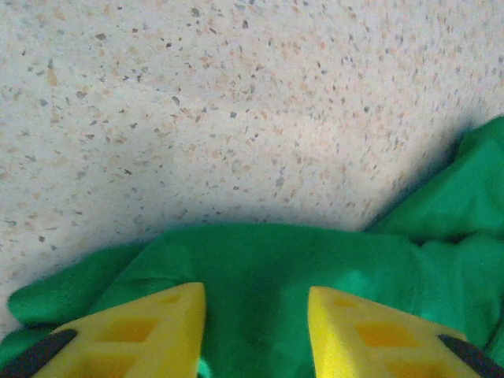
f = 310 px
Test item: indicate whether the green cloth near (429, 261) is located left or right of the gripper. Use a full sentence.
With the gripper as reference, the green cloth near (429, 261) sits to the right.
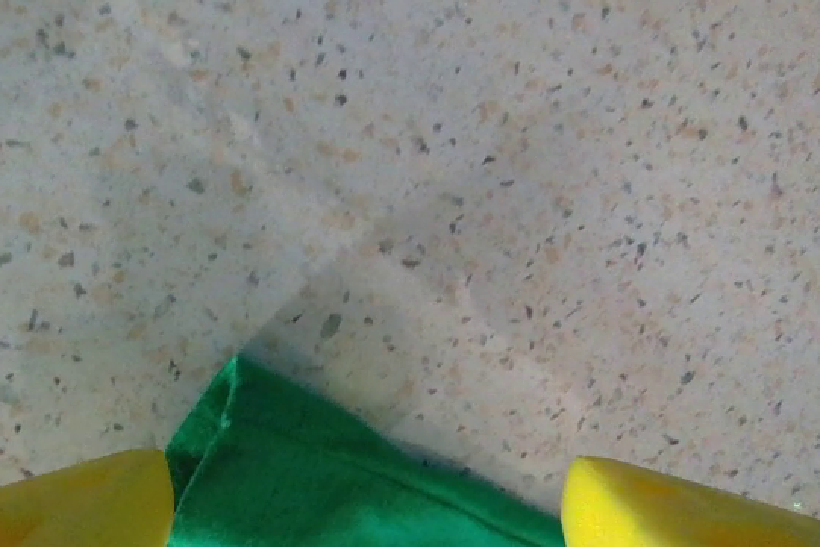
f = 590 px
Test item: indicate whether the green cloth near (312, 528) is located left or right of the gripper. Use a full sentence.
With the gripper as reference, the green cloth near (312, 528) sits to the left.
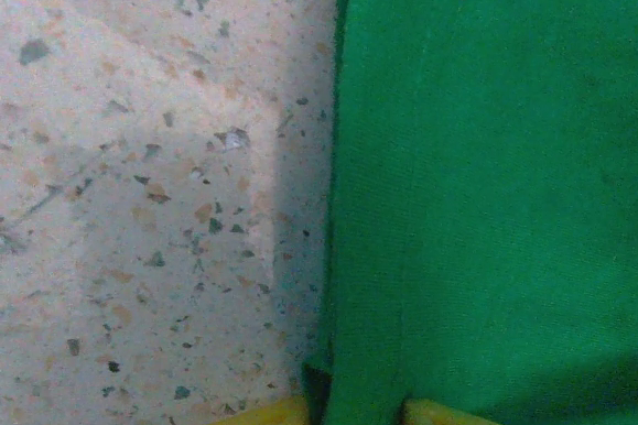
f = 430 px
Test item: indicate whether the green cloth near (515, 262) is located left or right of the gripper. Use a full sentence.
With the gripper as reference, the green cloth near (515, 262) sits to the right.
